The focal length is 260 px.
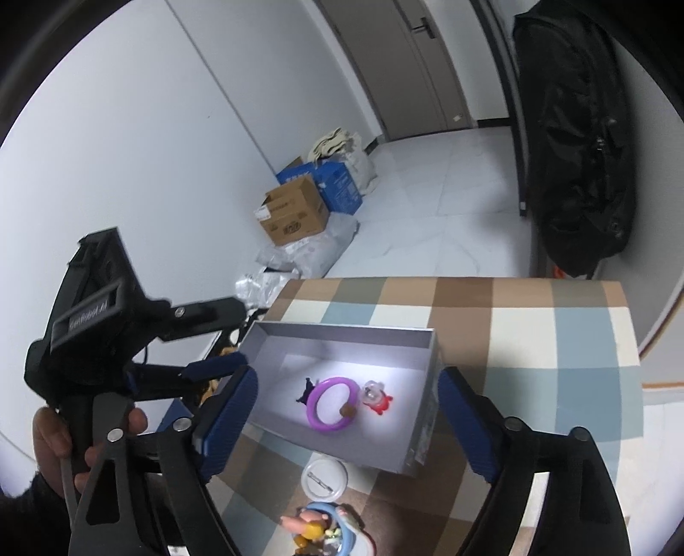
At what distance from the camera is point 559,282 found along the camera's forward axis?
0.201 meters

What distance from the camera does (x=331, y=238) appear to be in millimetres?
1098

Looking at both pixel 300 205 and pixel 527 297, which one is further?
pixel 300 205

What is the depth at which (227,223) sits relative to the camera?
1026 mm

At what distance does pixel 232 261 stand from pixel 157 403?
26.94 inches

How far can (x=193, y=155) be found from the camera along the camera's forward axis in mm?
839

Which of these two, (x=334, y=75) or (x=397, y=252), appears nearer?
(x=397, y=252)

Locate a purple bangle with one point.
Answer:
(331, 404)

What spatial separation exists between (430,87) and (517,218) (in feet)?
5.223

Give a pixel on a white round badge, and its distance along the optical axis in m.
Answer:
[324,477], 0.179 m

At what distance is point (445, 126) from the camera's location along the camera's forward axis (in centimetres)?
183.0

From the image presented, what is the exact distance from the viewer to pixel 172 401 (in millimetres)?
793

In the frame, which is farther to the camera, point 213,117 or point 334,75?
point 334,75

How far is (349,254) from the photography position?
1.136 metres

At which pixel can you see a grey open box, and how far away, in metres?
[346, 332], 0.209 metres

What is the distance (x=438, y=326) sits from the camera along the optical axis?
9.45 inches

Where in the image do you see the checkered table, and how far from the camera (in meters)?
[556,342], 0.170 meters

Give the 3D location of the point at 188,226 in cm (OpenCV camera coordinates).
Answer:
(-63.8, -28.2, 87.7)

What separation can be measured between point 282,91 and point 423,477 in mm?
1762

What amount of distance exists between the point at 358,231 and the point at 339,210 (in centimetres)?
15.2

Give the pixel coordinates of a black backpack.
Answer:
(582,128)

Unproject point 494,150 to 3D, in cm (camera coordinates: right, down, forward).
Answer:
(93.5, -94.5, 132.2)
